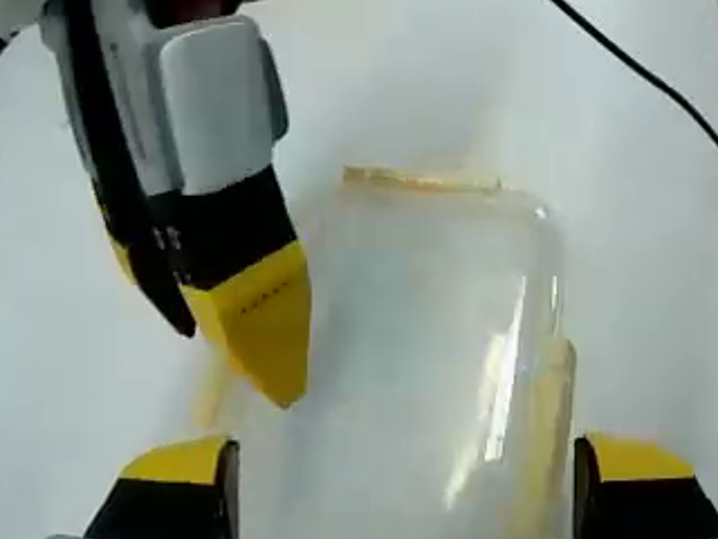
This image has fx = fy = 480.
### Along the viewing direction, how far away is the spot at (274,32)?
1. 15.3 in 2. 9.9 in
1. 15.3 in

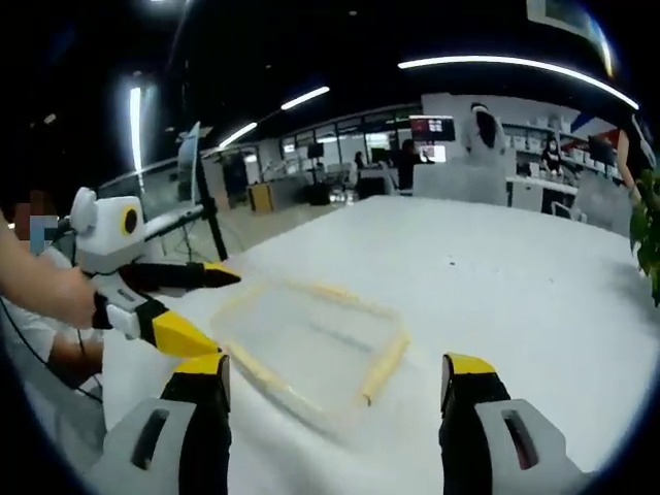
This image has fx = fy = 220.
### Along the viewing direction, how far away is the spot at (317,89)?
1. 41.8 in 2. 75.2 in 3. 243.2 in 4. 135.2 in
4. 135.2 in

